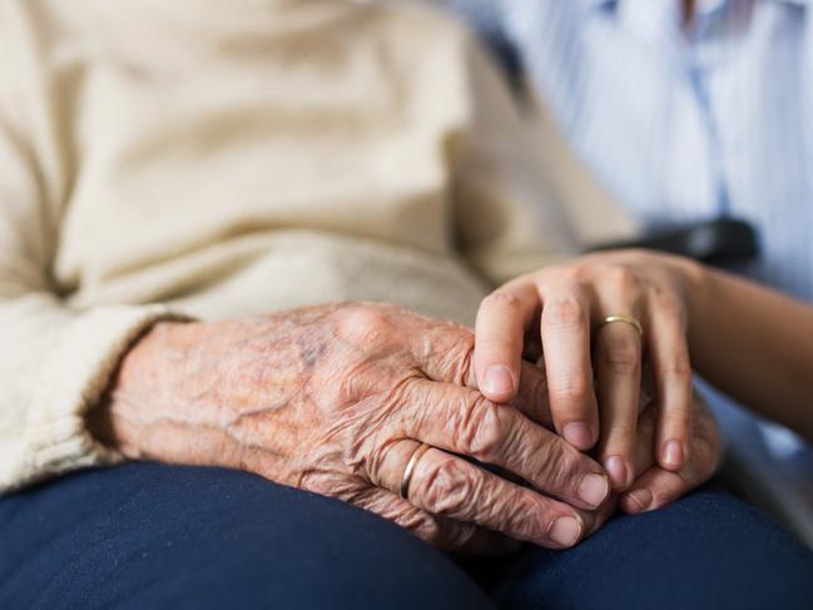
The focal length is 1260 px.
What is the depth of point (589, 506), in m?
0.419
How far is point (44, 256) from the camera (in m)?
0.580
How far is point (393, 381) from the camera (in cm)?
42.3
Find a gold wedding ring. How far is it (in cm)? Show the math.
Position in the image: (411, 470)
Edge pixels: (401, 496), (422, 442)
Size in the image = sqrt((422 - 401)^2 + (496 - 442)^2) = 58 px
Actual size ≈ 1.9 cm
Distance = focal length * actual size / size in the image = 1260 * 1.9 / 58 = 41.3 cm
